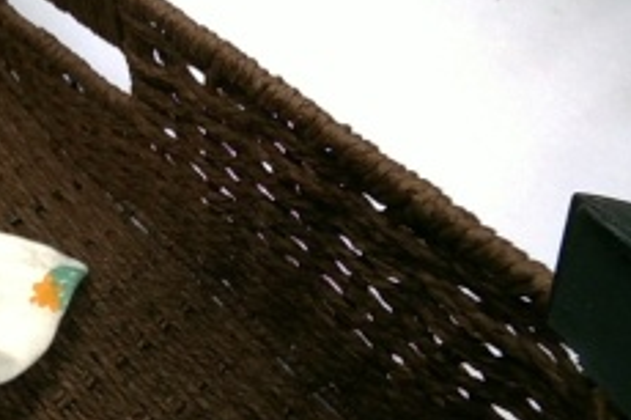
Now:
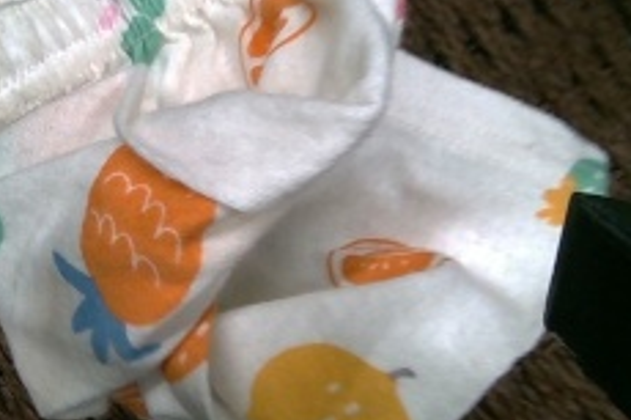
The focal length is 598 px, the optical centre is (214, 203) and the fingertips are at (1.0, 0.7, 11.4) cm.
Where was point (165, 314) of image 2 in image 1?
out of view
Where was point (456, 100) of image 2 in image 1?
out of view
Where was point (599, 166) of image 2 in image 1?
[75, 269]
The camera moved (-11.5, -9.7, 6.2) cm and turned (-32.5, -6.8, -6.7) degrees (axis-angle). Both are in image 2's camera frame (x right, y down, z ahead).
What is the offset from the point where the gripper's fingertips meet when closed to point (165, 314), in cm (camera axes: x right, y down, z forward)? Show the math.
Match in image 1: out of view, so can't triangulate
Estimated depth ≈ 9.8 cm
Right of the camera = (x − centre x) × depth / focal length = (165 − 214) × 9.8 / 598 = -0.8 cm
Down from the camera = (y − centre y) × depth / focal length = (314 − 203) × 9.8 / 598 = 1.8 cm
Offset = (right, down, depth) − fingertips = (-0.8, 1.8, 9.8) − (1.0, 0.7, 11.4) = (-1.8, 1.1, -1.6) cm
If I closed now, would that point be between the fingertips? yes
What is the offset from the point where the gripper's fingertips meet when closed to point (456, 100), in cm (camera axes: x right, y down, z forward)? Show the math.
Match in image 1: out of view, so can't triangulate
Estimated depth ≈ 14.6 cm
Right of the camera = (x − centre x) × depth / focal length = (456 − 214) × 14.6 / 598 = 5.9 cm
Down from the camera = (y − centre y) × depth / focal length = (100 − 203) × 14.6 / 598 = -2.5 cm
Offset = (right, down, depth) − fingertips = (5.9, -2.5, 14.6) − (1.0, 0.7, 11.4) = (4.9, -3.2, 3.2) cm
If I closed now, would that point be between the fingertips? no
